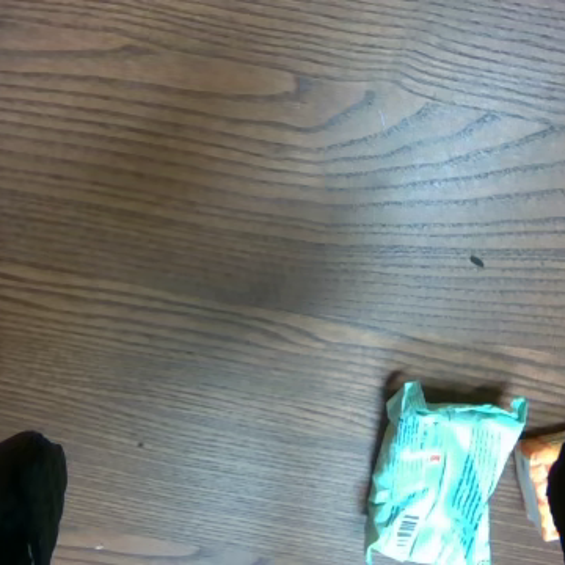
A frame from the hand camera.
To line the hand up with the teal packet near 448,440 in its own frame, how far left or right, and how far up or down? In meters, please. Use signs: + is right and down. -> [+0.078, +0.120]
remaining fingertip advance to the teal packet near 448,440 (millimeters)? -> 134
